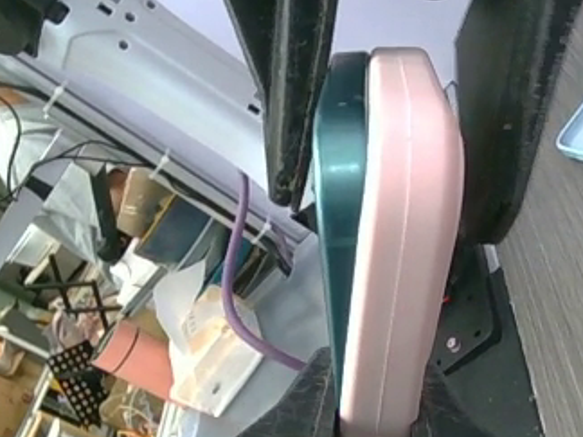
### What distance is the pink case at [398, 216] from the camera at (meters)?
Roughly 0.089 meters from the viewpoint.

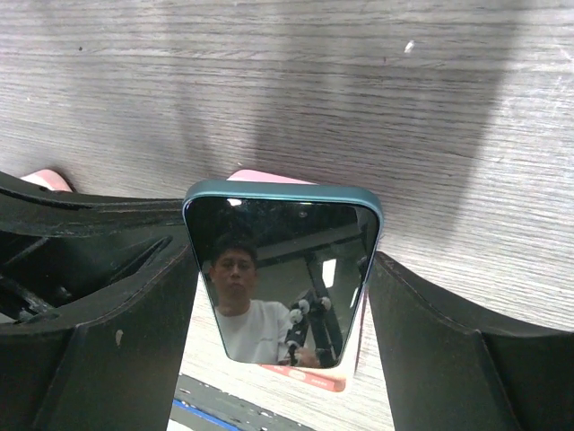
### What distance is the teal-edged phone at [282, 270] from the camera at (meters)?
Roughly 0.144 meters from the viewpoint.

